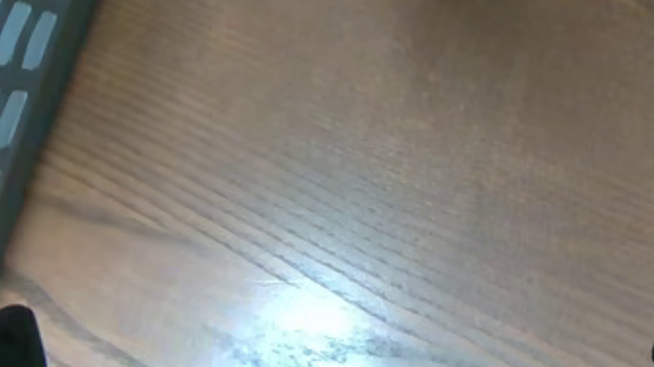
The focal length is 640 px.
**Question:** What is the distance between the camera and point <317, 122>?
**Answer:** 0.307 m

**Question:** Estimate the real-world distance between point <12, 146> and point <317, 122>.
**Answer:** 0.137 m

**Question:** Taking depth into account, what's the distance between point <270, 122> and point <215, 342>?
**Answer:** 0.110 m

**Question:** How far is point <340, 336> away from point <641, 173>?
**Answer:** 0.157 m

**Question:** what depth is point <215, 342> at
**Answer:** 0.320 m

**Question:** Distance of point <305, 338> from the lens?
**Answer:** 0.313 m

